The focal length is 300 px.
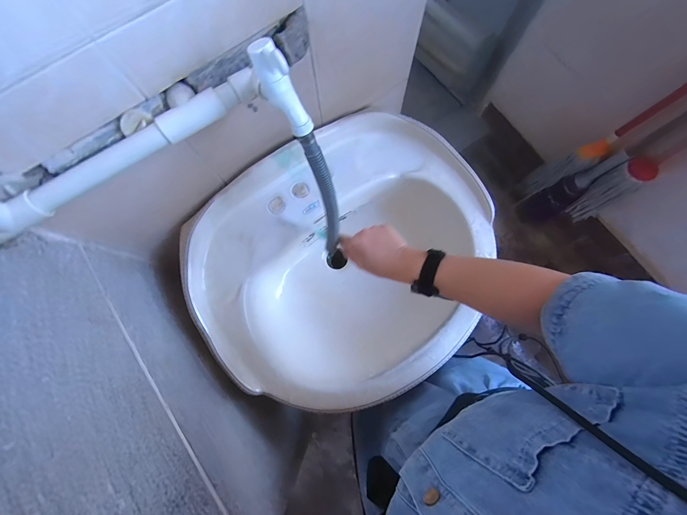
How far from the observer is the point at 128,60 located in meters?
0.28

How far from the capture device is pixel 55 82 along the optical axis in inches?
10.34

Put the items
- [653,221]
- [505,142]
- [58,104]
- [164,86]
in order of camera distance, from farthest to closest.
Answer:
1. [505,142]
2. [653,221]
3. [164,86]
4. [58,104]

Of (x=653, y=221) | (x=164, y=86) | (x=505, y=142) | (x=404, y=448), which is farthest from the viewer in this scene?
(x=505, y=142)

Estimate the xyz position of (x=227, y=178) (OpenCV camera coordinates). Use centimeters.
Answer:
(-19.7, -13.5, 50.9)

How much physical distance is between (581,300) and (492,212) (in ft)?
0.98

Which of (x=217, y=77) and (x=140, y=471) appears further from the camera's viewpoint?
(x=217, y=77)

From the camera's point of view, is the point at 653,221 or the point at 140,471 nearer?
the point at 140,471

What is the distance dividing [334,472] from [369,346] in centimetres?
83.2

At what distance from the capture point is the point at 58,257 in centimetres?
37.5

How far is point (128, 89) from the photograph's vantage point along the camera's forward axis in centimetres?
30.5

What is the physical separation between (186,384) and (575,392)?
46.6 cm

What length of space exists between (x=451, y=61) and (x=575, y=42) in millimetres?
517

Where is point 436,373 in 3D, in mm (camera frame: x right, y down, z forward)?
(164, 205, 532)

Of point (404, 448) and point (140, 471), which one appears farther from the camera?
point (404, 448)

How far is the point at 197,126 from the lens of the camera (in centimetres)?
33.7

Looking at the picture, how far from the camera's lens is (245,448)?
0.47m

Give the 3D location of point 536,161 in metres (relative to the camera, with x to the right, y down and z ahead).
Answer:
(0.826, -0.412, 1.282)

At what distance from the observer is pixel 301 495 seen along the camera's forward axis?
45.51 inches

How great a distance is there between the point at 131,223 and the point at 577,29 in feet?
3.94

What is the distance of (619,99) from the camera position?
0.86 metres

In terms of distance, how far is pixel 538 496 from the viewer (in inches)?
7.30

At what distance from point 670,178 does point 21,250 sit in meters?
1.40
